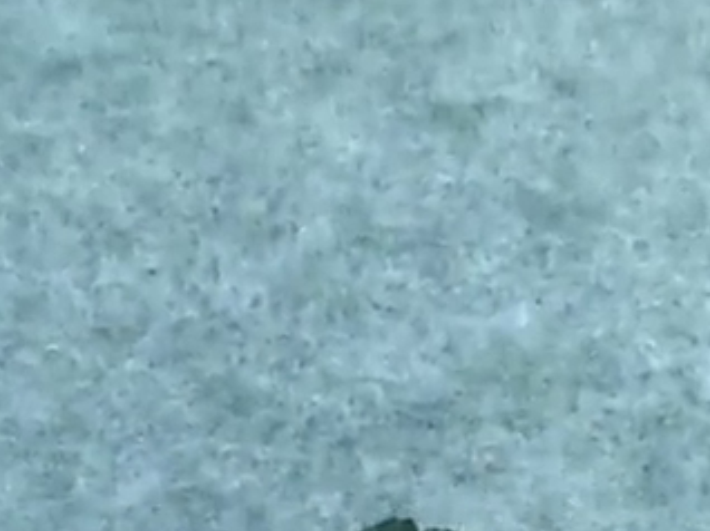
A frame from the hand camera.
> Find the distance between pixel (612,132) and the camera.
approximately 15.5cm
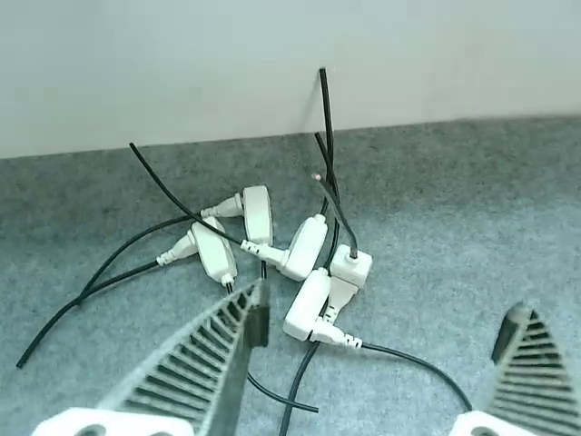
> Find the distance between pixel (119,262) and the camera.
approximately 35.7cm
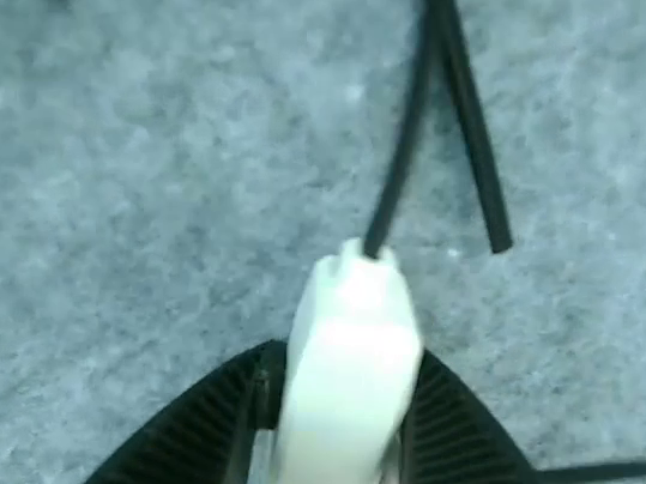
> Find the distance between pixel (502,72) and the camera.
approximately 9.6cm
